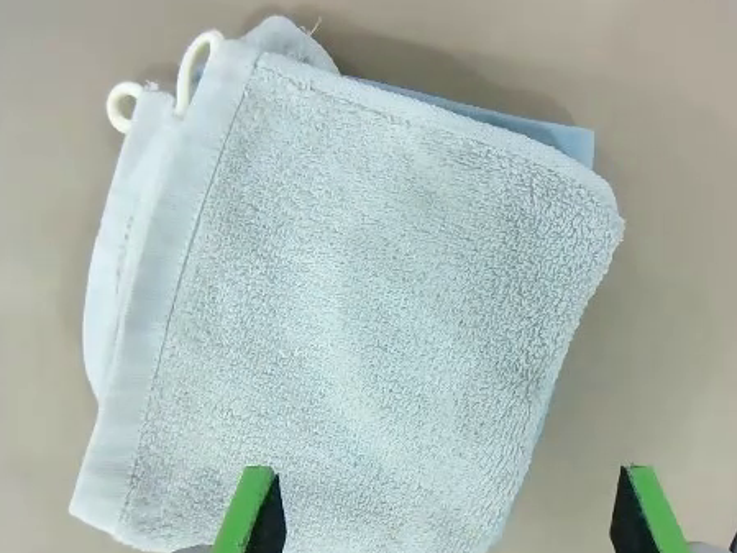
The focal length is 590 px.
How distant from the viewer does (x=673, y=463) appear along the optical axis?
25.9 centimetres

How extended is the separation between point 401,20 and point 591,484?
231mm

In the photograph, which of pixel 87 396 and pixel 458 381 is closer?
pixel 458 381

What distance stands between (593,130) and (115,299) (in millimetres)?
208

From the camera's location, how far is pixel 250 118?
0.663ft

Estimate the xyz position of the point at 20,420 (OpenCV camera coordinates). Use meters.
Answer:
(-0.196, 0.075, 0.287)

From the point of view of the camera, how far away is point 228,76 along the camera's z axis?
0.655 feet

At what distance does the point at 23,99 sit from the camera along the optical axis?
9.85 inches

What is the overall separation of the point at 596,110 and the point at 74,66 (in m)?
0.234

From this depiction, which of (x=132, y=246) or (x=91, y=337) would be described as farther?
(x=91, y=337)

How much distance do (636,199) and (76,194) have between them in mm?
252

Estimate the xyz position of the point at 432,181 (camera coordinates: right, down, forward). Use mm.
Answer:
(22, -33, 205)

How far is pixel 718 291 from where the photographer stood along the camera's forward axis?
0.240 metres

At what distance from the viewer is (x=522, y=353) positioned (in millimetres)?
219

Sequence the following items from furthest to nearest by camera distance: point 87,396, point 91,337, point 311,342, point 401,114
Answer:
point 87,396 > point 91,337 > point 311,342 > point 401,114

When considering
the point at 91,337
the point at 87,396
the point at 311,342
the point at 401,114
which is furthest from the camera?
the point at 87,396

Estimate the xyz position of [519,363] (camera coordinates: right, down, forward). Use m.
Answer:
(0.057, 0.033, 0.220)

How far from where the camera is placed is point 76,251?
0.864 ft

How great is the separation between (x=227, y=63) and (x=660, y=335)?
214 mm

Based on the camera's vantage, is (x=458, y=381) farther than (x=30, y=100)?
No

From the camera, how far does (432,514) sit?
0.237 metres

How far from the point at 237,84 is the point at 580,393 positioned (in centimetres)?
19.5

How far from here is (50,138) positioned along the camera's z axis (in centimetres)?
25.3
